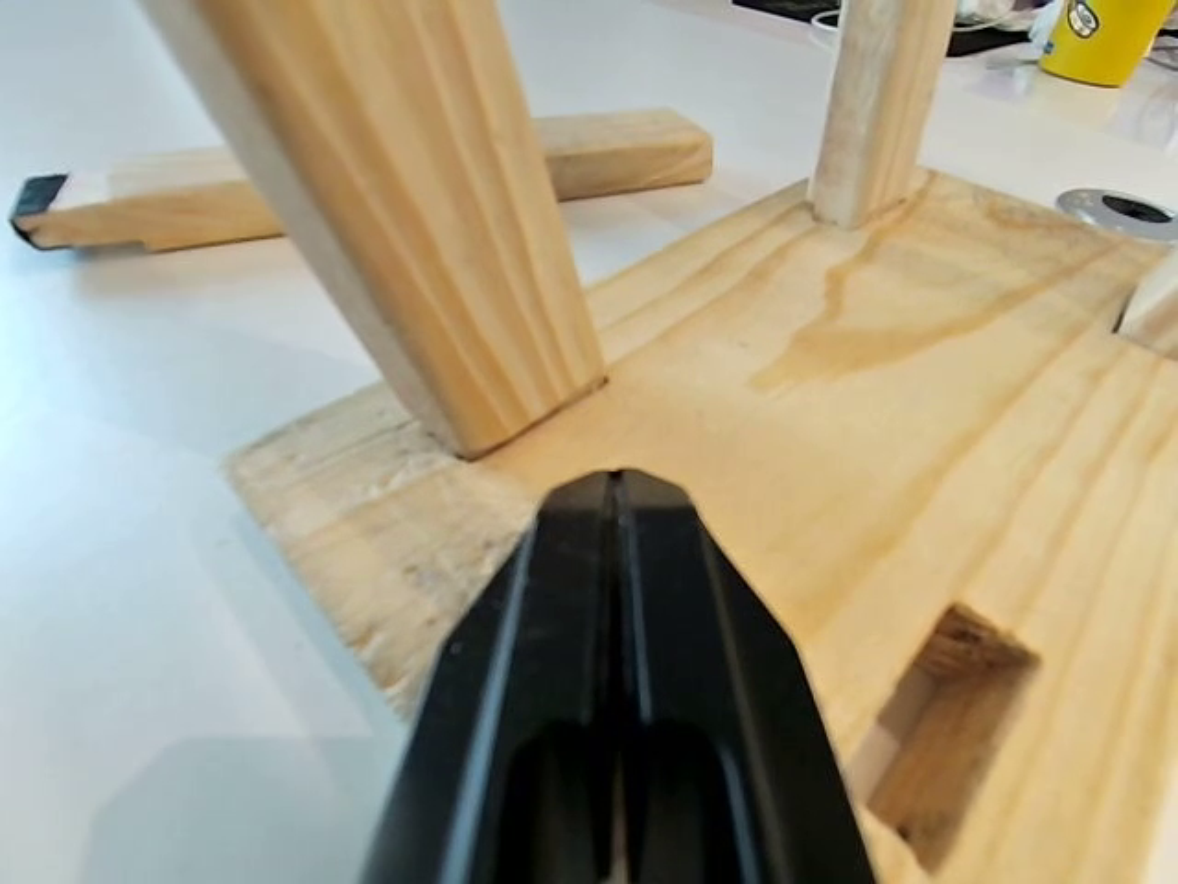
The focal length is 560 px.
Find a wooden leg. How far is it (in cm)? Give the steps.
Pixel: (461, 212)
Opposite edges: (295, 239), (522, 98)
Size in pixels = sqrt((522 - 295)^2 + (239 - 98)^2) = 267 px
Actual size ≈ 4.4 cm
Distance from the camera = focal length * actual size / size in pixels = 560 * 4.4 / 267 = 9.2 cm
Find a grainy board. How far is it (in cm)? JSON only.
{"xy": [902, 415], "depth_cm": 12.4}
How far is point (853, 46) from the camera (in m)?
0.16
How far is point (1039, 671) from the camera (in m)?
0.09
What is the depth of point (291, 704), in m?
0.10
